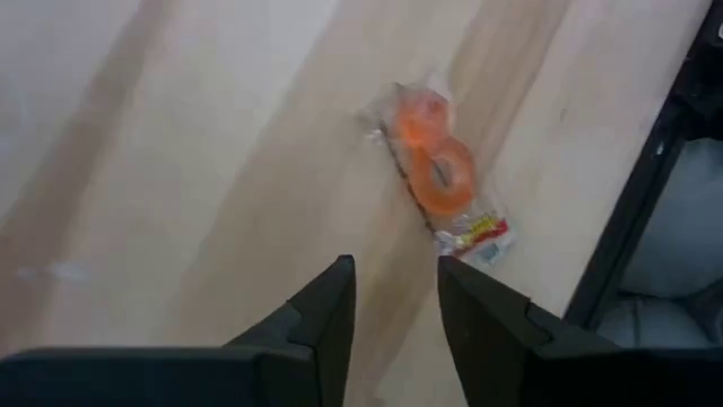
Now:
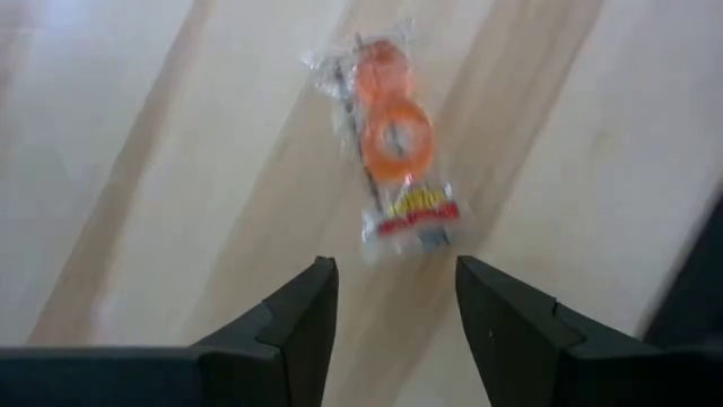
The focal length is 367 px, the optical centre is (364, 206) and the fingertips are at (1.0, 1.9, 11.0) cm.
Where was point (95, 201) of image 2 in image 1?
[58, 133]
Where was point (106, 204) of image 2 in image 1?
[72, 141]
